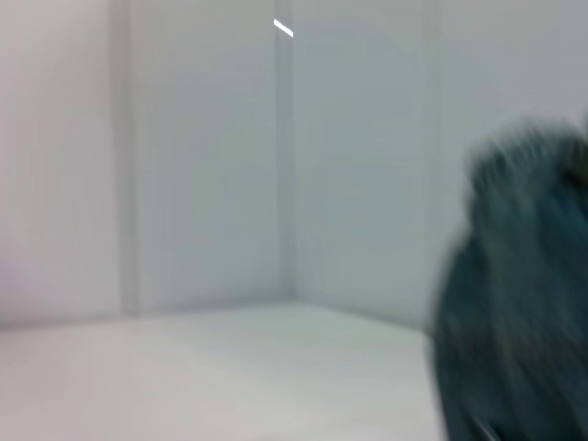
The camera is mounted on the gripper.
(1) What depth would a depth sensor at the camera report for point 136,255? Reply in plain English.
Solution: The depth at point 136,255 is 39.6 inches.
(2) What depth would a depth sensor at the camera report for point 85,234? Reply in plain English.
Solution: The depth at point 85,234 is 37.3 inches.
(3) What depth would a depth sensor at the camera report for point 177,14? Reply in plain English.
Solution: The depth at point 177,14 is 40.3 inches.
(4) What depth would a depth sensor at the camera report for point 153,311? Reply in plain English.
Solution: The depth at point 153,311 is 40.6 inches.
(5) What depth would a depth sensor at the camera report for point 360,359? Reply in plain English.
Solution: The depth at point 360,359 is 28.8 inches.
(6) What depth would a depth sensor at the camera report for point 27,249? Reply in plain English.
Solution: The depth at point 27,249 is 35.3 inches.
